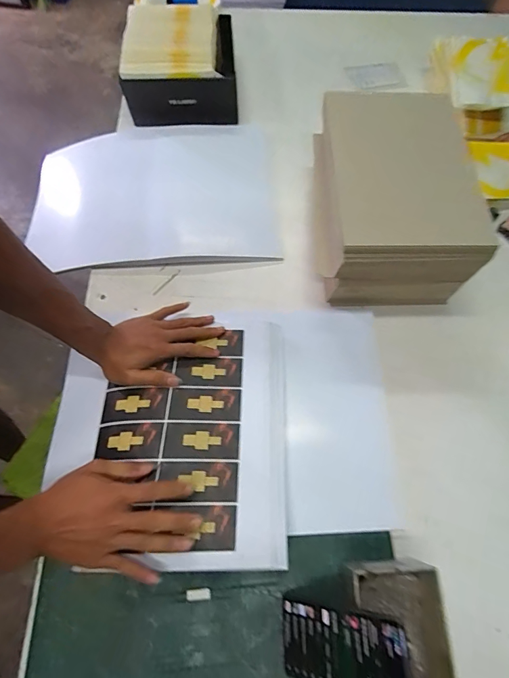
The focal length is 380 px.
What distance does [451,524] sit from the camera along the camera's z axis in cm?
52.5

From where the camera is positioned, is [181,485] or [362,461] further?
[362,461]

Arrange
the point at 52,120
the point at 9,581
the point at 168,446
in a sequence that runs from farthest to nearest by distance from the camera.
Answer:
the point at 52,120, the point at 9,581, the point at 168,446

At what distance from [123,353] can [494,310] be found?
0.61 m

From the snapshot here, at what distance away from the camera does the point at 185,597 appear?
495 mm

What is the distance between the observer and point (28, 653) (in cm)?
48.2

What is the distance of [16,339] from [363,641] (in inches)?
53.10

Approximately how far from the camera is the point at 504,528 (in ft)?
1.69

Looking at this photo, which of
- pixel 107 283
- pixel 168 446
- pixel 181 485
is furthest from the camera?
pixel 107 283

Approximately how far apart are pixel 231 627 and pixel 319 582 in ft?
0.39

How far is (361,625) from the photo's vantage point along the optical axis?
1.309 feet

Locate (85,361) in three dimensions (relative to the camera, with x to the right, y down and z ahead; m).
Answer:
(-0.252, 0.032, 0.588)

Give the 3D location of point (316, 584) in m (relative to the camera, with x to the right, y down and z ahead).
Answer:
(0.081, 0.313, 0.498)

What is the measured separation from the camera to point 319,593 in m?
0.49

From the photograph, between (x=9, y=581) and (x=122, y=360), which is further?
(x=9, y=581)

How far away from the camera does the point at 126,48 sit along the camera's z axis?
745 millimetres

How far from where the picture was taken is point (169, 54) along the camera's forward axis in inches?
29.57

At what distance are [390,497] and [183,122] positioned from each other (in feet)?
2.65

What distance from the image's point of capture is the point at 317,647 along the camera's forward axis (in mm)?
435

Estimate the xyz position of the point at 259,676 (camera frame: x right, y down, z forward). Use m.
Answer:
(0.008, 0.394, 0.467)

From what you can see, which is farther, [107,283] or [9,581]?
[9,581]

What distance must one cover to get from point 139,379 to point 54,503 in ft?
0.55

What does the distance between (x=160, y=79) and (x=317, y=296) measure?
541mm
